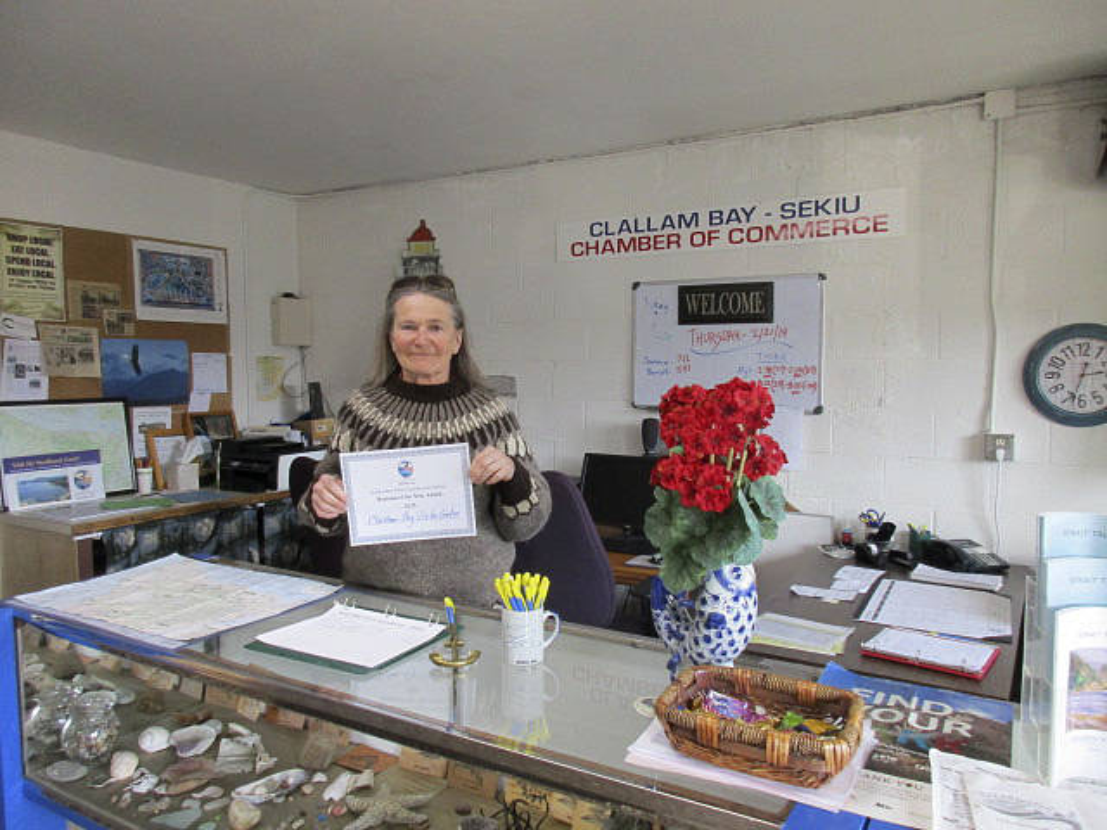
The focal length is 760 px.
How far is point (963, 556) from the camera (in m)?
2.764
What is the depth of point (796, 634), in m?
1.900
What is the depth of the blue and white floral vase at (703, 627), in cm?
100.8
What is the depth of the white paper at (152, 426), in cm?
403.5
